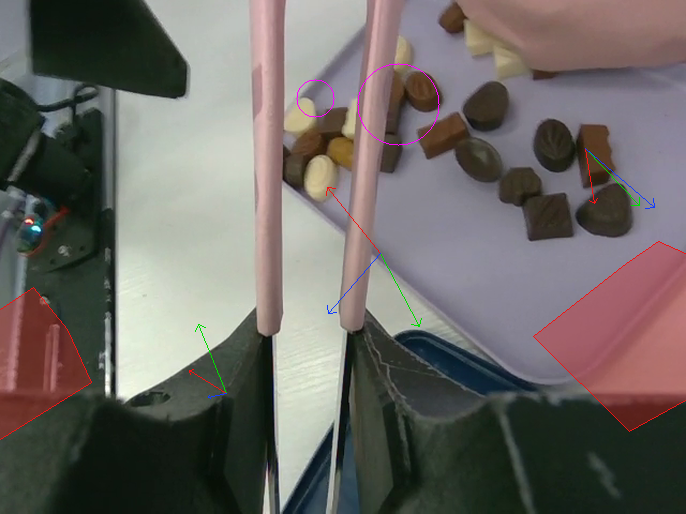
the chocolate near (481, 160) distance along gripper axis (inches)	7
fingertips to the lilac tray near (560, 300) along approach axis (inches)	3
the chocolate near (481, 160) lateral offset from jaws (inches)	right by 4
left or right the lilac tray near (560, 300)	right
